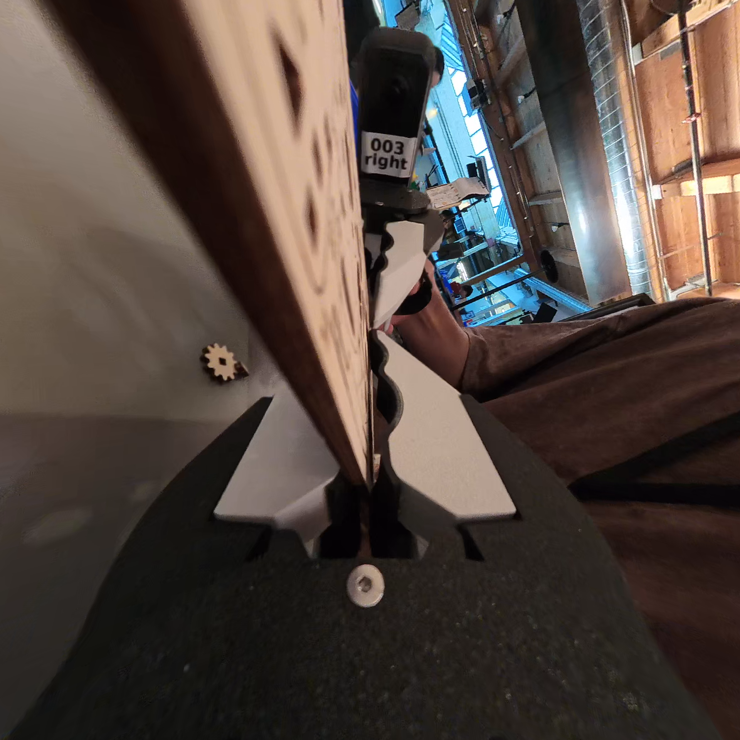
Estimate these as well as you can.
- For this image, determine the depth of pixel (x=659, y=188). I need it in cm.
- 314.0 centimetres
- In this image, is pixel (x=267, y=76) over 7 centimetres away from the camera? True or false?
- false
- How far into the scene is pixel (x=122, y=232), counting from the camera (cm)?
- 13.6 centimetres
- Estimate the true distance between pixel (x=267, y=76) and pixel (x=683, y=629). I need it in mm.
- 332 millimetres
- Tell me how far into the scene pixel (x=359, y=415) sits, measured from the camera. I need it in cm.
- 7.6 centimetres
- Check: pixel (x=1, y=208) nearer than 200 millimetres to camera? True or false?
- true
